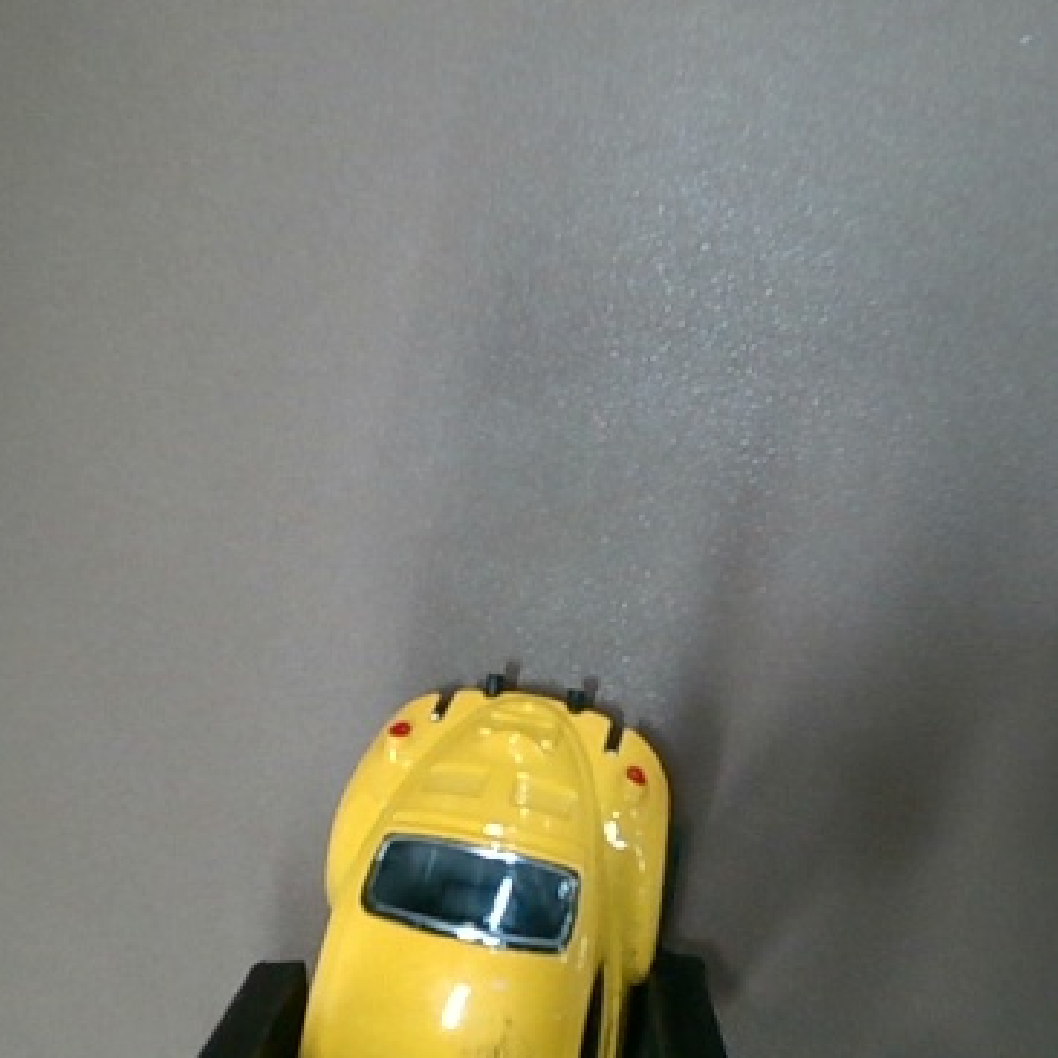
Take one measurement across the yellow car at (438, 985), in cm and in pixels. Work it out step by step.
Real span: about 4.0 cm
Endpoints: (317, 968), (626, 1013)
Span in pixels = sqrt((626 - 317)^2 + (1013 - 968)^2) = 312 px
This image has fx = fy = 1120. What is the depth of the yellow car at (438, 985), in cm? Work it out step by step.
Depth = focal length * real span / span in pixels = 1120 * 4.0 / 312 = 14.4 cm
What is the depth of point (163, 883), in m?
0.181
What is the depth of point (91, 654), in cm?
18.1
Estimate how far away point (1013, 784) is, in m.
0.153
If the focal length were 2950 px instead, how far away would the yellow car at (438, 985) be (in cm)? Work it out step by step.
Depth = focal length * real span / span in pixels = 2950 * 4.0 / 312 = 37.8 cm
